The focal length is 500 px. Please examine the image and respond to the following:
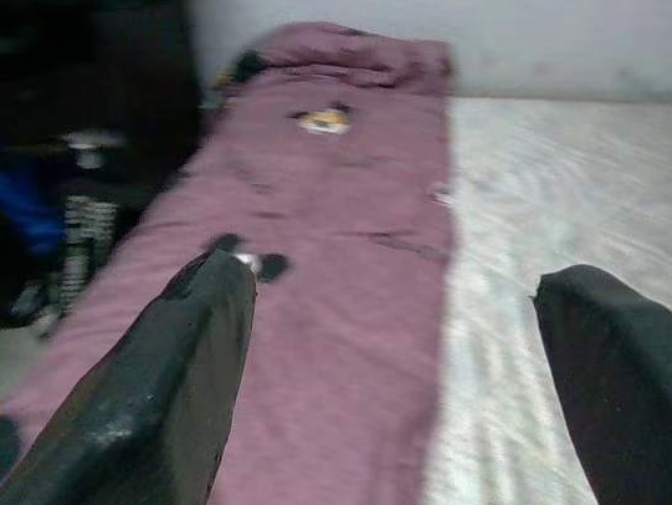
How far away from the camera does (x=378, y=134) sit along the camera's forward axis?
926mm

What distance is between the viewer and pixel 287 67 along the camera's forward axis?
3.680 feet

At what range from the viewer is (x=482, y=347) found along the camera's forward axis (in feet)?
1.817

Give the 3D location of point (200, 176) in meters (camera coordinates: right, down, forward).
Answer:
(-0.220, -0.124, 0.835)

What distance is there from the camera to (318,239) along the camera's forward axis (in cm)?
67.9

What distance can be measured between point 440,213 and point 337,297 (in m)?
0.230

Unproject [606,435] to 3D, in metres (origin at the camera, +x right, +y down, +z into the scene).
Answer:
(0.040, 0.027, 0.074)

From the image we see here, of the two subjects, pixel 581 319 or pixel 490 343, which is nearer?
pixel 581 319

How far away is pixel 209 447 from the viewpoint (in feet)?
0.249

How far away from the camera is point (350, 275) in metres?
0.618

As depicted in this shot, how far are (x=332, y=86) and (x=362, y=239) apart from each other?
0.537 meters

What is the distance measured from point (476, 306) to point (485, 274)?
0.064 meters

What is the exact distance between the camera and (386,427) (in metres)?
0.439

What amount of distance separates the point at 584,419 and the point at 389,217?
0.640 m

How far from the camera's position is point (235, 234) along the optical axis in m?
0.704

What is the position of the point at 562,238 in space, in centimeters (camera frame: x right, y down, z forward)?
(32.1, -2.0, 71.2)

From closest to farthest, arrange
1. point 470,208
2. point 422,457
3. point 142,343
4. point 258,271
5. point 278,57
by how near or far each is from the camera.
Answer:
point 142,343 → point 422,457 → point 258,271 → point 470,208 → point 278,57

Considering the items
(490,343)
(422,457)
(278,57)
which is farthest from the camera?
(278,57)

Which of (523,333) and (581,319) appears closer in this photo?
(581,319)

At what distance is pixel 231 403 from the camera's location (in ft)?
0.291

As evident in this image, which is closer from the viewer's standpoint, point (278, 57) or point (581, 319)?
point (581, 319)

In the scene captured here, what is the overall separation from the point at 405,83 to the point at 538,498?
0.866 meters

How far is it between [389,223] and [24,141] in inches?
29.03
